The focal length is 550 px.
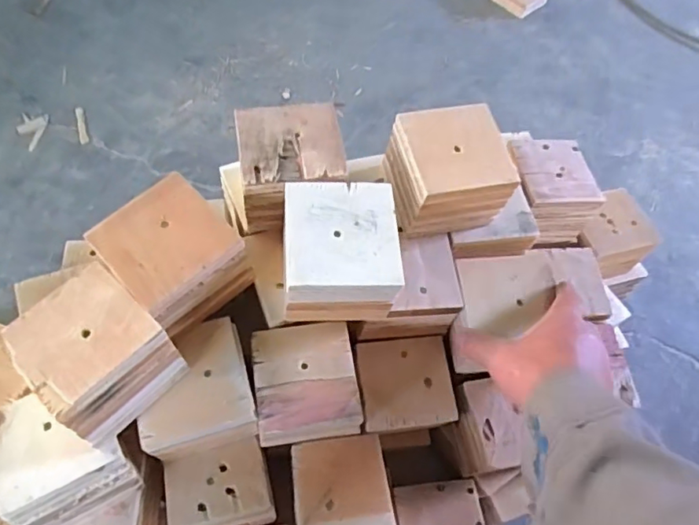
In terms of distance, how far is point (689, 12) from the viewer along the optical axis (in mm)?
1306

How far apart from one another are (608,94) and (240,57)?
755mm

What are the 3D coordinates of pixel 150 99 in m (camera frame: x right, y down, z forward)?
(-0.383, -0.313, 1.033)

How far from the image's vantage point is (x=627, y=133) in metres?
1.092

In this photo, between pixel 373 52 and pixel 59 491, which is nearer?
pixel 59 491

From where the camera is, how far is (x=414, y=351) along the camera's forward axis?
0.556 meters

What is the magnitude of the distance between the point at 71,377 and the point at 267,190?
8.23 inches

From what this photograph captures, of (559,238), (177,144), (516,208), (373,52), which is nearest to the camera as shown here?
(516,208)

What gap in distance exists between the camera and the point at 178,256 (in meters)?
0.415

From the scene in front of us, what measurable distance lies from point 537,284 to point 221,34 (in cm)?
92.1

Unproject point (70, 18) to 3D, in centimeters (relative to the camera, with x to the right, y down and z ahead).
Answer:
(-60.3, -52.6, 115.2)

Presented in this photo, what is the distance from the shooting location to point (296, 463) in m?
0.511

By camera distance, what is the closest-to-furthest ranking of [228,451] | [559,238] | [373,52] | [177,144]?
[228,451] → [559,238] → [177,144] → [373,52]

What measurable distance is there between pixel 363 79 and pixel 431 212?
0.693 metres

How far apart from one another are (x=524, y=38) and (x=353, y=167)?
837 mm

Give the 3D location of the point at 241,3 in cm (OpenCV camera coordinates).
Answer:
(-24.0, -57.4, 120.2)

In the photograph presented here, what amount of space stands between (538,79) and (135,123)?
0.810m

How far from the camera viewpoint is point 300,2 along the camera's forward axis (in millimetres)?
1226

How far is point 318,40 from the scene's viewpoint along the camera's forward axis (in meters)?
1.159

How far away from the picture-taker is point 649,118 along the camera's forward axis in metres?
1.113

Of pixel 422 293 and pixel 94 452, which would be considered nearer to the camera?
pixel 94 452

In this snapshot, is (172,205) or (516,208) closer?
(172,205)

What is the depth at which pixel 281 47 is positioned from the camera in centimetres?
114.0
